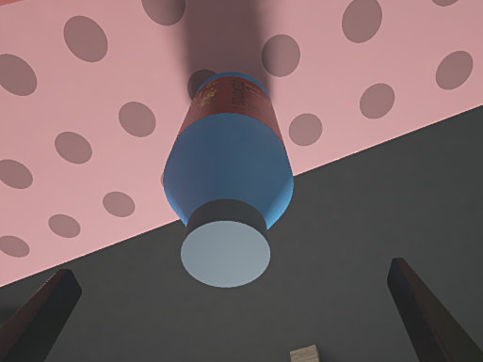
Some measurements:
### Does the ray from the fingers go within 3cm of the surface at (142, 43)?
Nope

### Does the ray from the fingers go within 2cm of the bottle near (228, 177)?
Yep

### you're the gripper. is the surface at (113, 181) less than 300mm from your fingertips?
Yep

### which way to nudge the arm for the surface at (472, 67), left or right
Right.

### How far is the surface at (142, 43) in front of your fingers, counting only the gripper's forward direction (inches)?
Approx. 6.7in.

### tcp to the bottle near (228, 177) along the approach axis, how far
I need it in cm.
4.3cm in the pointing direction.

